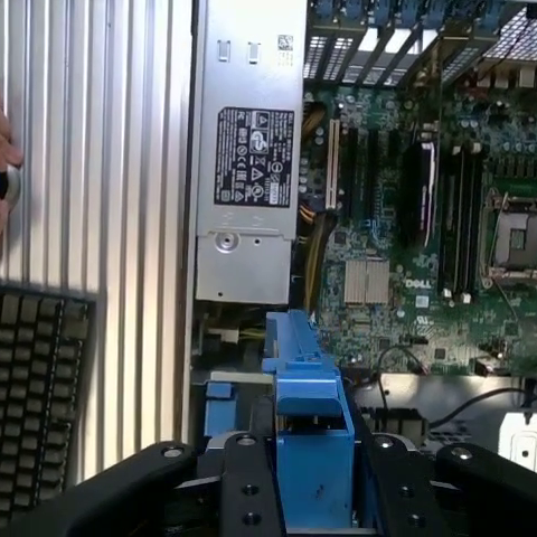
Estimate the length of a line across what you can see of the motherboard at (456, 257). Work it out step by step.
True size ≈ 29.1 cm
Edges: (456, 87), (456, 374)
Size in the image = 374 − 87 = 287 px
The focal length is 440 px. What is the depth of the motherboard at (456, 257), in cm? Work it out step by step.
Distance from the camera = focal length × true size / size in the image = 440 × 29.1 / 287 = 44.6 cm
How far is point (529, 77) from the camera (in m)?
0.416
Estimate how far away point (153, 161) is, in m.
0.459
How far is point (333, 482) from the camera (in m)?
0.115
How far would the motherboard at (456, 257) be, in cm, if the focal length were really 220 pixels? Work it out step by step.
Distance from the camera = focal length × true size / size in the image = 220 × 29.1 / 287 = 22.3 cm
